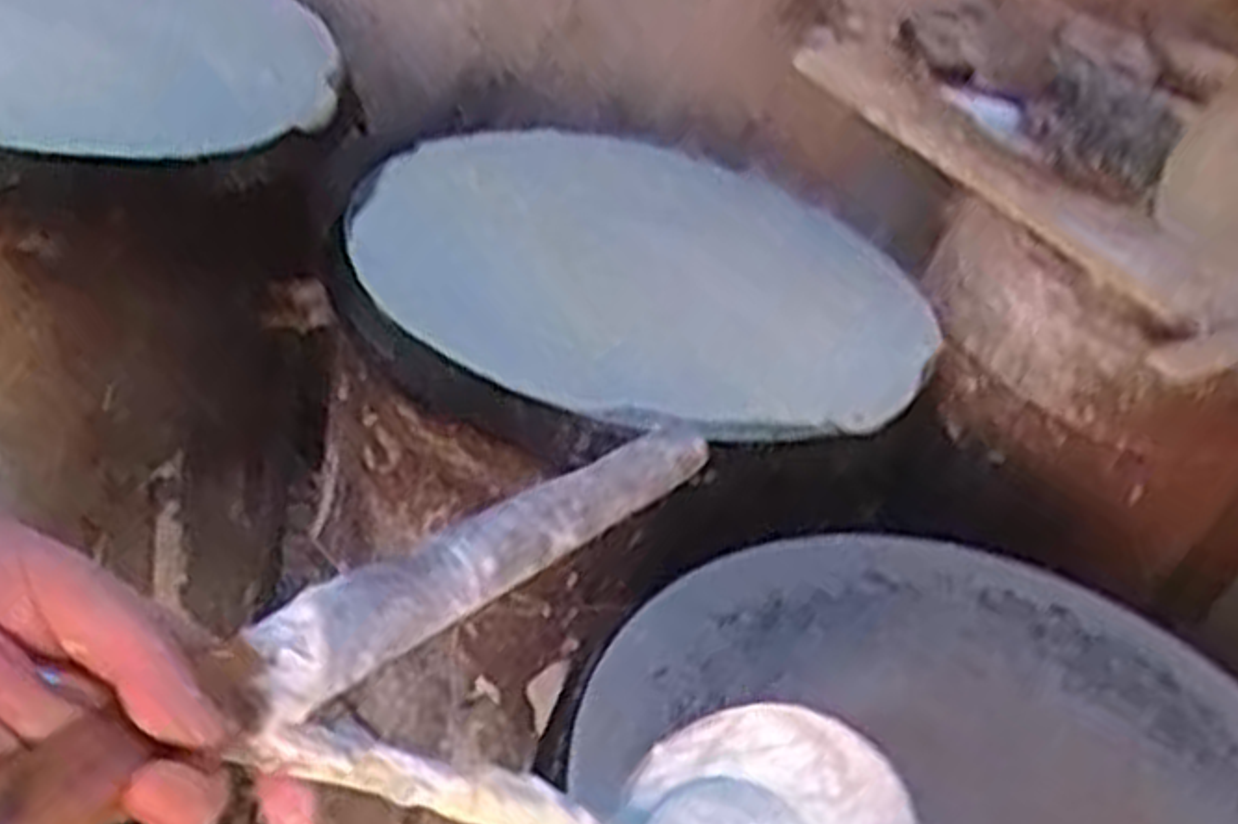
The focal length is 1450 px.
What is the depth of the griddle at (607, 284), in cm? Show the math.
Opposite edges: (351, 201), (927, 374)
True size ≈ 38.3 cm
Size in the image = √((927 − 351)² + (374 − 201)²) = 601 px
Distance = focal length × true size / size in the image = 1450 × 38.3 / 601 = 92.4 cm
